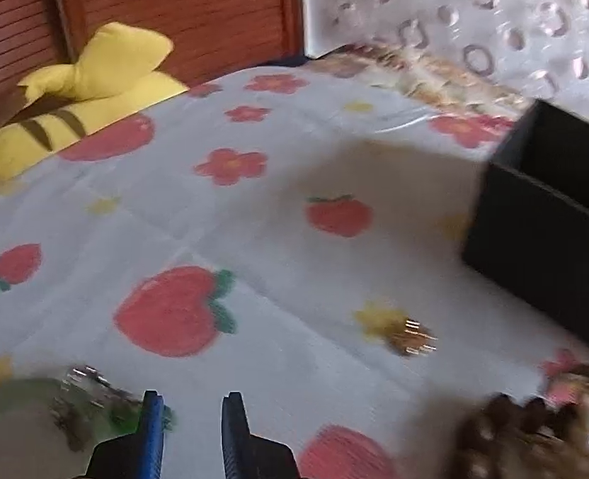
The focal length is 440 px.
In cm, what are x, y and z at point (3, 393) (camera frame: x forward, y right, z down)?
(13.7, -11.4, 6.0)

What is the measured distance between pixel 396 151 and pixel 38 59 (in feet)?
2.34

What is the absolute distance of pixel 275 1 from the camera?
44.73 inches

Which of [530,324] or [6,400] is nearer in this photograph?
[6,400]

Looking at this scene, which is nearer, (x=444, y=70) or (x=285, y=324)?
(x=285, y=324)

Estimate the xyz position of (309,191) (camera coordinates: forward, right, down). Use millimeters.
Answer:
(247, 9, -27)

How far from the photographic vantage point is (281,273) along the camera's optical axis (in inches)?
7.68

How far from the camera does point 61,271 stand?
19.2 cm

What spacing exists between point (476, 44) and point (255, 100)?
1841mm

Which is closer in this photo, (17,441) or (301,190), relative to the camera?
(17,441)

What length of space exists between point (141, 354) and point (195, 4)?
974mm

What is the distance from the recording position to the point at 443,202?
0.24 metres

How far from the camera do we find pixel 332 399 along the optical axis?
0.483 feet

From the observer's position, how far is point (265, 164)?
0.27m

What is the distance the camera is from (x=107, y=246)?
0.682 feet

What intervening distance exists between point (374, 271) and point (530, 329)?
7.9 centimetres

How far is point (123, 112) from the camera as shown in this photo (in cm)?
59.4
